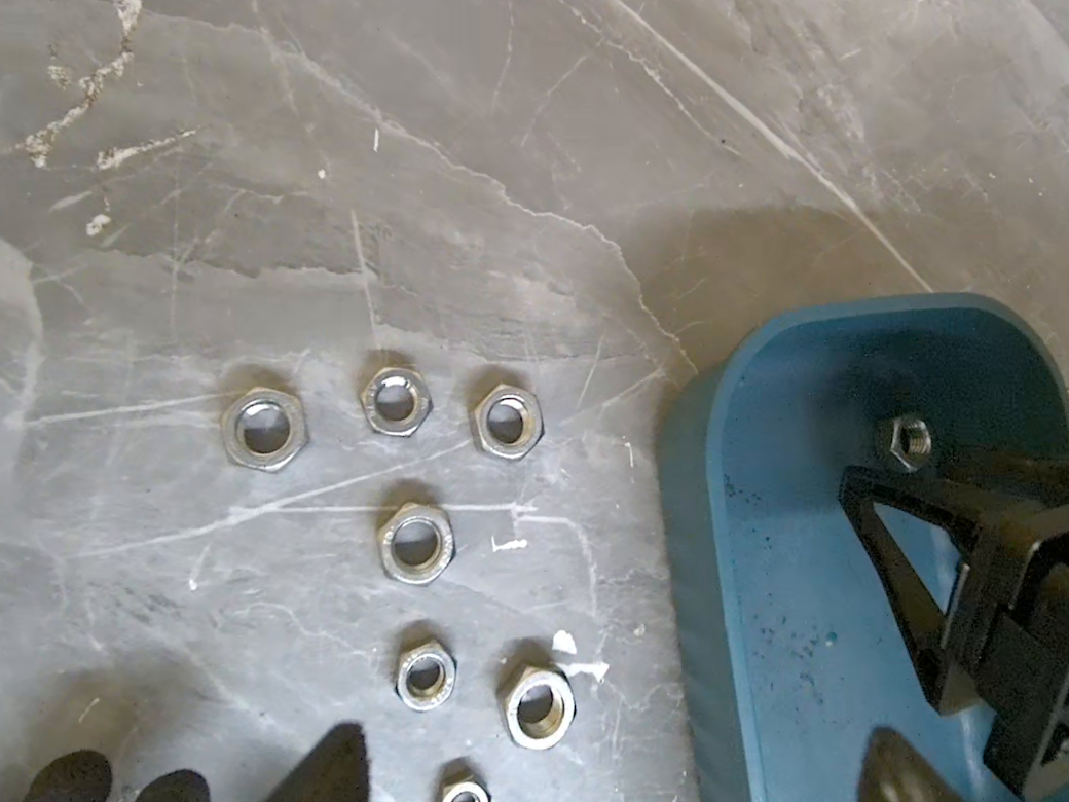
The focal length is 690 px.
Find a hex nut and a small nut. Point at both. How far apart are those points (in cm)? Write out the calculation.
Hex nut: pixel (539, 704), depth ≈ 24.4 cm
Small nut: pixel (415, 541), depth ≈ 23.7 cm
Difference in the image plane ≈ 7.0 cm
Depth difference = 24.4 - 23.7 = 0.7 cm
Straight-line distance = √(difference in the image plane² + depth difference²) = √(7.0² + 0.7²) = 7.0 cm
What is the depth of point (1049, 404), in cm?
26.9
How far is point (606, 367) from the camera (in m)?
0.272
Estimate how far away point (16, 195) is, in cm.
20.9
